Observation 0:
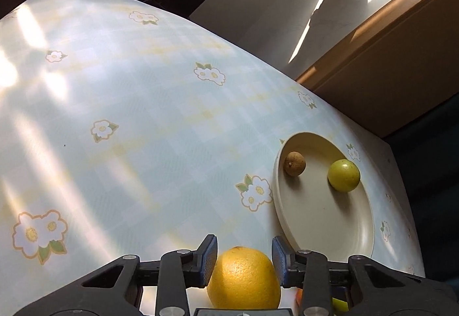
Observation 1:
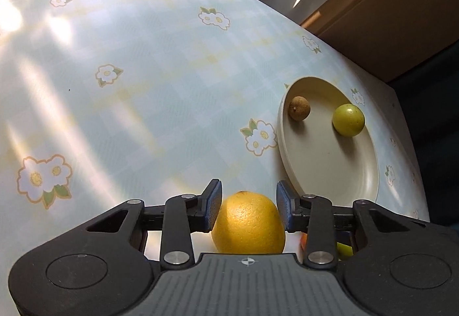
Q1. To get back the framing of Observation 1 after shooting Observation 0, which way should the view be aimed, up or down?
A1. Down

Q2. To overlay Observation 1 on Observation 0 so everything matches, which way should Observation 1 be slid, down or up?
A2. Down

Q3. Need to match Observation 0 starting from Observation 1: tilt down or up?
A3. Up

